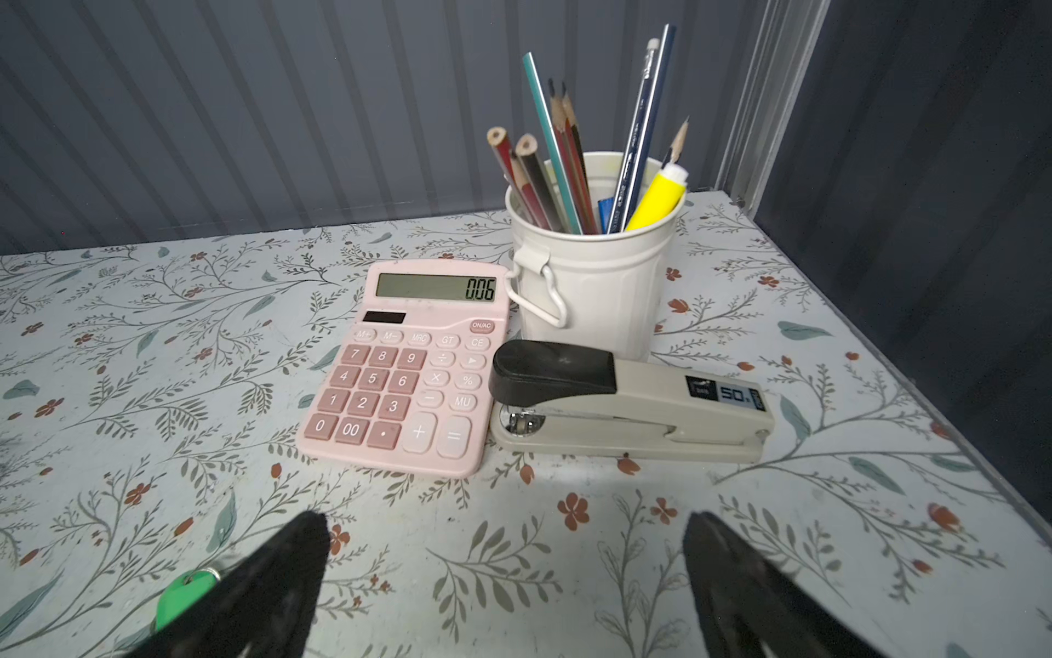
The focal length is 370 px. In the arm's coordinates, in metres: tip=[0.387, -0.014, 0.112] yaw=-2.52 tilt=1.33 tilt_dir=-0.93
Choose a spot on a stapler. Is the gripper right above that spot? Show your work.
Stapler: pixel (578, 401)
Where the gripper would land: (520, 634)
Gap right in the picture ~ 0.035 m
Gap up in the picture ~ 0.081 m
Picture right, in the arm's axes = (cos(yaw), sin(yaw)) = (cos(-2.52), sin(-2.52)) = (-0.813, -0.582)
Picture up, in the arm's axes = (-sin(yaw), cos(yaw)) = (0.582, -0.813)
Move = gap right * picture right + gap up * picture up = 0.035 * (-0.813, -0.582) + 0.081 * (0.582, -0.813) = (0.019, -0.086) m
Target = tip + move = (0.387, -0.014) + (0.019, -0.086) = (0.406, -0.100) m
Distance to move = sqrt(0.019**2 + (-0.086)**2) = 0.088 m
Lined up (within 0.02 m)? 0.088 >= 0.02, so no
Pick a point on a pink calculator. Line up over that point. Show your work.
Pink calculator: pixel (400, 407)
Where the gripper would land: (520, 634)
Gap right in the picture ~ -0.071 m
Gap up in the picture ~ 0.104 m
Picture right, in the arm's axes = (cos(yaw), sin(yaw)) = (cos(-2.52), sin(-2.52)) = (-0.813, -0.582)
Picture up, in the arm's axes = (-sin(yaw), cos(yaw)) = (0.582, -0.813)
Move = gap right * picture right + gap up * picture up = -0.071 * (-0.813, -0.582) + 0.104 * (0.582, -0.813) = (0.118, -0.043) m
Target = tip + move = (0.387, -0.014) + (0.118, -0.043) = (0.505, -0.057) m
Distance to move = sqrt(0.118**2 + (-0.043)**2) = 0.126 m
Lined up before moving (within 0.02 m)? 0.126 >= 0.02, so no
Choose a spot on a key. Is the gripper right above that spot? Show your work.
Key: pixel (455, 432)
Where the gripper would land: (520, 634)
Gap right in the picture ~ -0.035 m
Gap up in the picture ~ 0.085 m
Picture right, in the arm's axes = (cos(yaw), sin(yaw)) = (cos(-2.52), sin(-2.52)) = (-0.813, -0.582)
Picture up, in the arm's axes = (-sin(yaw), cos(yaw)) = (0.582, -0.813)
Move = gap right * picture right + gap up * picture up = -0.035 * (-0.813, -0.582) + 0.085 * (0.582, -0.813) = (0.078, -0.049) m
Target = tip + move = (0.387, -0.014) + (0.078, -0.049) = (0.465, -0.063) m
Distance to move = sqrt(0.078**2 + (-0.049)**2) = 0.092 m
Lined up (within 0.02 m)? 0.092 >= 0.02, so no
